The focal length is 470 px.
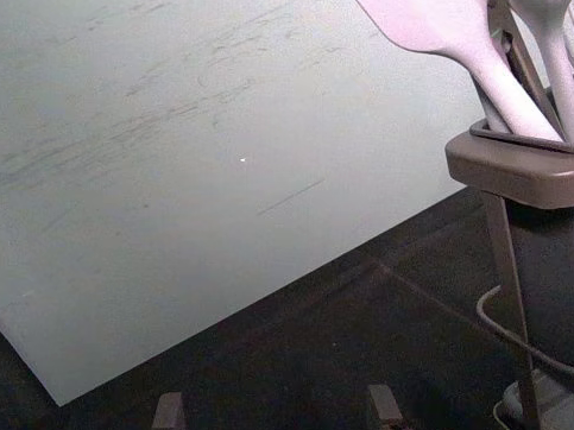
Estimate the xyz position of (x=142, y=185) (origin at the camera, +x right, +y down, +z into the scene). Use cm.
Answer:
(-20.4, -4.1, 64.7)

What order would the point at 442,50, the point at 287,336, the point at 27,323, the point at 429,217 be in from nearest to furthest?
the point at 442,50
the point at 287,336
the point at 429,217
the point at 27,323

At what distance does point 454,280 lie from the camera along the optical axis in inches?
15.72

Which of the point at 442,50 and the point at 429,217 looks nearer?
the point at 442,50

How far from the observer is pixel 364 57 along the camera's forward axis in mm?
725

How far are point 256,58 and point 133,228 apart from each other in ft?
0.98

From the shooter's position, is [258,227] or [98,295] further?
[258,227]

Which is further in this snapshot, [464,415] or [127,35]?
[127,35]

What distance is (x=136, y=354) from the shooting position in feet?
2.33

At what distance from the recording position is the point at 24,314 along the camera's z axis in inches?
24.86

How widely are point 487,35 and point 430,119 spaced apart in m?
0.67

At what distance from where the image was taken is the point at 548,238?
0.18 meters

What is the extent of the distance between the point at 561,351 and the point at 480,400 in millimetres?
118

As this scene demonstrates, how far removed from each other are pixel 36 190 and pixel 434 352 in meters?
0.52

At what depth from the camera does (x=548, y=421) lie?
25.7 centimetres

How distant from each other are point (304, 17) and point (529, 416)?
58.1 cm

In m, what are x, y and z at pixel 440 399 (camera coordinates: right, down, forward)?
(0.104, 0.126, 0.322)

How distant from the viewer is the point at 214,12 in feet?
2.05

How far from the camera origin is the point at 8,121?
0.56m

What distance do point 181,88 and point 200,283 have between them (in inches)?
11.48

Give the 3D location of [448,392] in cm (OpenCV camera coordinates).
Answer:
(11.0, 12.2, 32.4)

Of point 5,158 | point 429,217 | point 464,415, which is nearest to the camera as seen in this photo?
point 464,415

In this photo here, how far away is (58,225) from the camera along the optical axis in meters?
0.62
